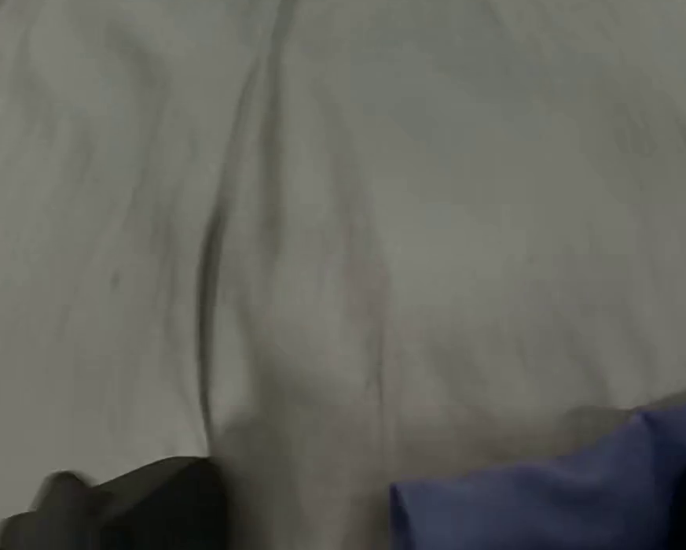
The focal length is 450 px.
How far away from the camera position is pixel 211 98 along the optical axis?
0.154m

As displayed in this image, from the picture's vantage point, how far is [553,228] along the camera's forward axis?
104mm

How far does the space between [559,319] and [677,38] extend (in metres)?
0.130

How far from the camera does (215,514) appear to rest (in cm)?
9.1

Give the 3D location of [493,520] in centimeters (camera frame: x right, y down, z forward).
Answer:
(2.7, 4.8, 7.4)

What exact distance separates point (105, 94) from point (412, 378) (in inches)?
7.04

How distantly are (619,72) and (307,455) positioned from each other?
0.149 meters

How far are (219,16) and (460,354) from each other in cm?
18.0

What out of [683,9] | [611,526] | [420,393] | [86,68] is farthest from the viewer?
[86,68]

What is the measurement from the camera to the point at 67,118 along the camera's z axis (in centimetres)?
17.8

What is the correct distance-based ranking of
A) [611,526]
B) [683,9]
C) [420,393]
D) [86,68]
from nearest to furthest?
[611,526] → [420,393] → [683,9] → [86,68]

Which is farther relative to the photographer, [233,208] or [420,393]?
[233,208]

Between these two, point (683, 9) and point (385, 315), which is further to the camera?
point (683, 9)

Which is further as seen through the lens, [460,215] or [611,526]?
[460,215]

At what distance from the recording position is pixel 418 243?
0.111 meters

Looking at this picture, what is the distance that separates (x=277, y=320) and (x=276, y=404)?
0.068 ft

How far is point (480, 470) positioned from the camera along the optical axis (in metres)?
0.087

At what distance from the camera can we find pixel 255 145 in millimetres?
138

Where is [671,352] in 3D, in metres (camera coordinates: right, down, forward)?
(0.076, 0.019, 0.084)

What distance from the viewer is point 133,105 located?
166 mm

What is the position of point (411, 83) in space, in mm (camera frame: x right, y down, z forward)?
(20, -62, 134)

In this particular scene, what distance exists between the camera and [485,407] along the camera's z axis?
9.2 cm

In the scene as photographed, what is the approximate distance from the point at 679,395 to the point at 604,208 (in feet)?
0.172
